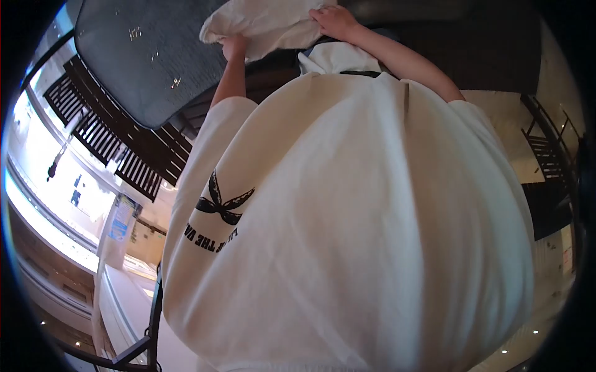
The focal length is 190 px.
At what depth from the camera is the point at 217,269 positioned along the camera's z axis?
11.1 cm

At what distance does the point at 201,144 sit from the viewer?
20.5cm

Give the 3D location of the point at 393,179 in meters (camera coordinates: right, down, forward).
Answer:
(0.057, -0.001, 0.105)

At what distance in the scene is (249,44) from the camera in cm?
40.2

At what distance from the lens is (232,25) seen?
1.152 feet

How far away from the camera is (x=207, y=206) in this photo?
0.136 metres

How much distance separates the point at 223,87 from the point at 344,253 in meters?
0.328

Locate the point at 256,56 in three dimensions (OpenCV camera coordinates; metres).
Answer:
(-0.118, -0.344, 0.438)

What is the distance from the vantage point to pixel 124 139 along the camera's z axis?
1.294 meters

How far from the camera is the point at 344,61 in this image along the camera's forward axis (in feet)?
0.889

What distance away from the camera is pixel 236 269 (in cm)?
10.7

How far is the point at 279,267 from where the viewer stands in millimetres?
103

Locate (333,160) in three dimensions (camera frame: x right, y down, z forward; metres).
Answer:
(0.023, -0.013, 0.122)

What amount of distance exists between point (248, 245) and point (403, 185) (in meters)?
0.102
